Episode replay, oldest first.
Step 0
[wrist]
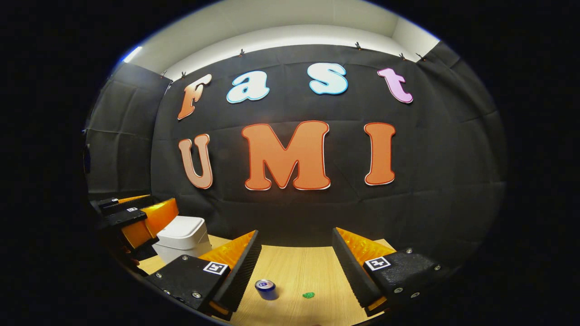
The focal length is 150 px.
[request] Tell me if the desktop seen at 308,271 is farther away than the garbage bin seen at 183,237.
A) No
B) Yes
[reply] B) Yes
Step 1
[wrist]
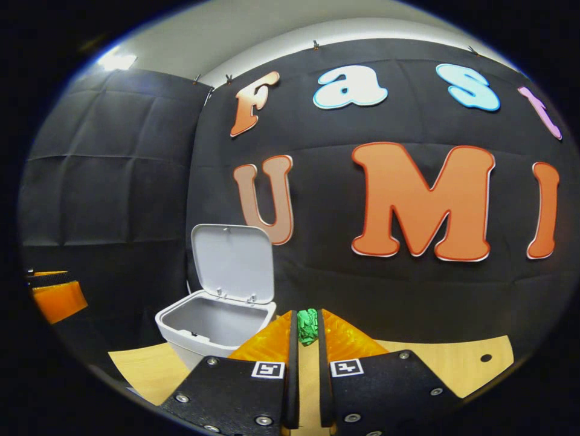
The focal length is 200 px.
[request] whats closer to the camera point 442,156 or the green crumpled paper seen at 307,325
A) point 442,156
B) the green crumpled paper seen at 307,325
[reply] B) the green crumpled paper seen at 307,325
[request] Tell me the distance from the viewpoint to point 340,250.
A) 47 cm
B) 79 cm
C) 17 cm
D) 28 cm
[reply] A) 47 cm
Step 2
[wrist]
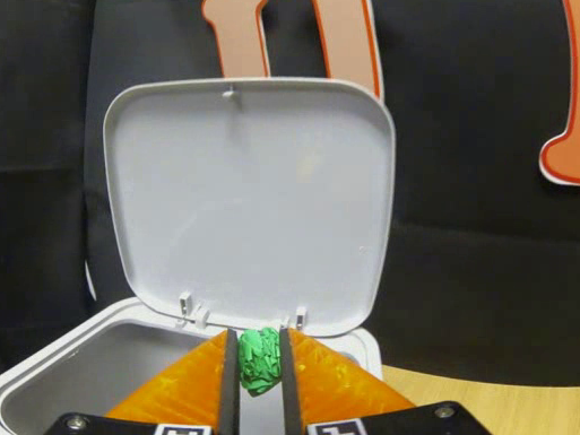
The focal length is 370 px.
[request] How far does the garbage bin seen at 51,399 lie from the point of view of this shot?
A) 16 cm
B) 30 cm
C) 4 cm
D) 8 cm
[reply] A) 16 cm
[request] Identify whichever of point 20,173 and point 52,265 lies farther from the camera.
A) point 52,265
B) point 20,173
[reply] A) point 52,265
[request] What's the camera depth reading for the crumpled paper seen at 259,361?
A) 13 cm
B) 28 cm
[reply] A) 13 cm
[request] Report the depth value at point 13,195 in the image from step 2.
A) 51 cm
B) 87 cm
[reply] A) 51 cm
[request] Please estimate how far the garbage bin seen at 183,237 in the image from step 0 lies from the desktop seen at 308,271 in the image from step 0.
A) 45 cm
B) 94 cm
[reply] A) 45 cm
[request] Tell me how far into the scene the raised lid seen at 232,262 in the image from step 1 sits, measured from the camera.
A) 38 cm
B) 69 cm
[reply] A) 38 cm
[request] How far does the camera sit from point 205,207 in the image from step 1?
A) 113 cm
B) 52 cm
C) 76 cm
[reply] C) 76 cm
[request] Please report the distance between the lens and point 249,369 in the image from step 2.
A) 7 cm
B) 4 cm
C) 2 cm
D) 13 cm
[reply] D) 13 cm
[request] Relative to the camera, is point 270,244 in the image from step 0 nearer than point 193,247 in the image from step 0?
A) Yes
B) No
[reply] B) No
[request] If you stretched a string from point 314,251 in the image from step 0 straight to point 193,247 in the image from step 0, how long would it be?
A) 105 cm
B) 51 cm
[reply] B) 51 cm
